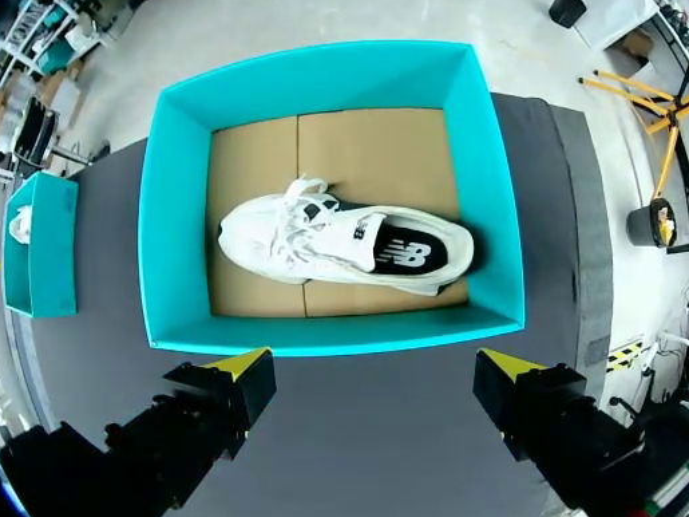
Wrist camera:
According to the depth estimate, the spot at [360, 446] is 0.352 m from the camera.
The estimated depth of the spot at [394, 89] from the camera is 0.305 m.
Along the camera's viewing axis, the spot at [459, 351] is 0.343 m out.
